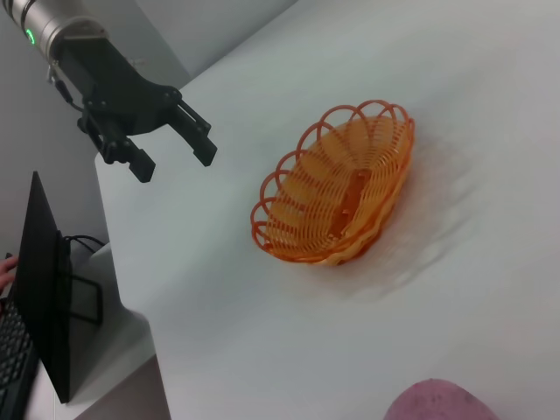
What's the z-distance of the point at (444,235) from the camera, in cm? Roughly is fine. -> About 39 cm.
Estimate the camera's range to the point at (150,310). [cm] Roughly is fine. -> About 51 cm.
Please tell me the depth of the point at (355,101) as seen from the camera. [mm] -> I'd say 574 mm.
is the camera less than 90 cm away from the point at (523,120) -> yes
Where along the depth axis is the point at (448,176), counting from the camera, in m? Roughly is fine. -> Around 0.43 m.
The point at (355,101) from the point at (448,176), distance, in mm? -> Estimated: 181 mm.
